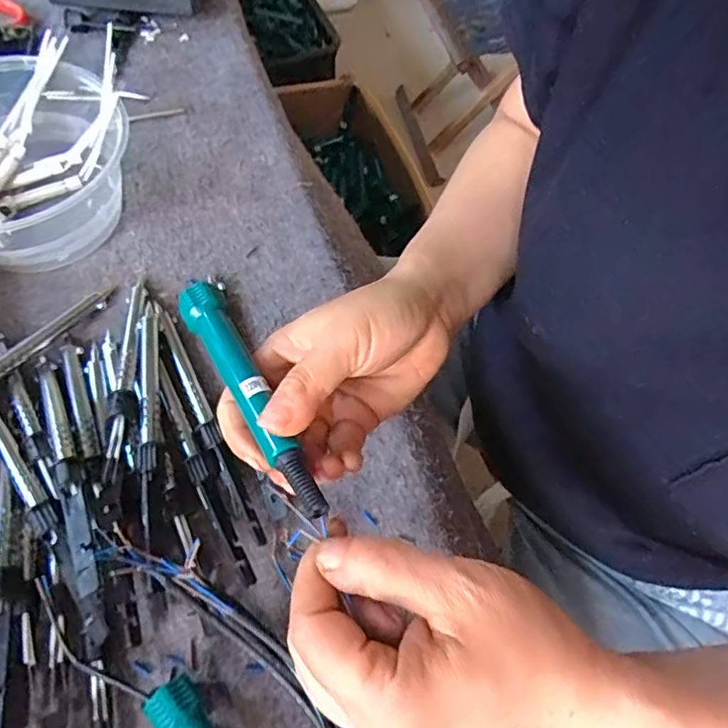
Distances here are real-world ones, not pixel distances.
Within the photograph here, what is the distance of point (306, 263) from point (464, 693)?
321mm

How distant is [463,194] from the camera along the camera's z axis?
358 mm

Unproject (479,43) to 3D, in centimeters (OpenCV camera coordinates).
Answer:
(21.7, -60.1, 103.2)

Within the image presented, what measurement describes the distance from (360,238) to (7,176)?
28.5 centimetres

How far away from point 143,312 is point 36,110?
0.20 metres

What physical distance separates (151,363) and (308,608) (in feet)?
0.71

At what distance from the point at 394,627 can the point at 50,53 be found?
0.45m

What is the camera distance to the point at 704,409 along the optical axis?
244mm

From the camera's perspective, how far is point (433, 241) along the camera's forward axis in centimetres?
31.8

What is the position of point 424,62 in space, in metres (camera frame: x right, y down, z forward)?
(0.150, -0.743, 1.356)

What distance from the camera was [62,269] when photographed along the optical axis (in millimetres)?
410

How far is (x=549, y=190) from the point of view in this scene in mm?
316

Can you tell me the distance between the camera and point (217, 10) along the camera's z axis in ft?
1.89

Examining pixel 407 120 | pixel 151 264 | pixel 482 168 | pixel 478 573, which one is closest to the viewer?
pixel 478 573

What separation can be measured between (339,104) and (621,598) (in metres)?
0.88

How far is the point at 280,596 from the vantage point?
31.7 cm

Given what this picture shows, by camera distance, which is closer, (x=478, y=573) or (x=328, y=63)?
(x=478, y=573)

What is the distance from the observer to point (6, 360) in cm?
34.8

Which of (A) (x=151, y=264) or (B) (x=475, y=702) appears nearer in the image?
(B) (x=475, y=702)

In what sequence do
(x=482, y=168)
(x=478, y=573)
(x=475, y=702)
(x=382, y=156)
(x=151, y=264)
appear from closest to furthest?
(x=475, y=702)
(x=478, y=573)
(x=482, y=168)
(x=151, y=264)
(x=382, y=156)

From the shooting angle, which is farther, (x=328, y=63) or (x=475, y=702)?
(x=328, y=63)

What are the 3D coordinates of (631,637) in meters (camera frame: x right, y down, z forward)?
(0.205, 0.209, 0.421)

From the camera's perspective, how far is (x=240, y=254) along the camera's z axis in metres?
0.43
